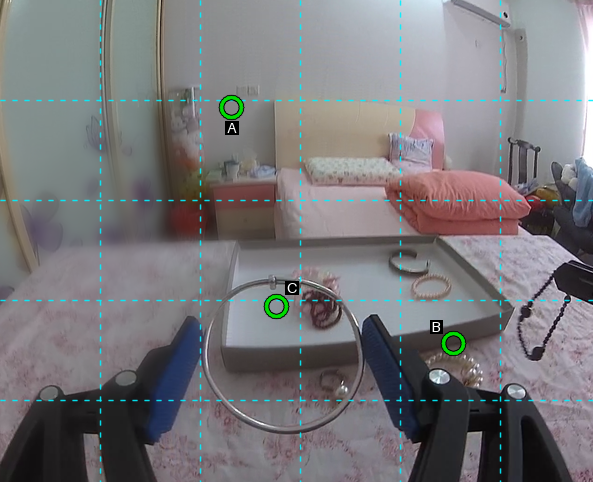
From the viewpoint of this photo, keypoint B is 10.2 in away.
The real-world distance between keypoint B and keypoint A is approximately 86.6 in.
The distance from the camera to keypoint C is 12.9 in.
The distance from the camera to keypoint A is 79.4 in.
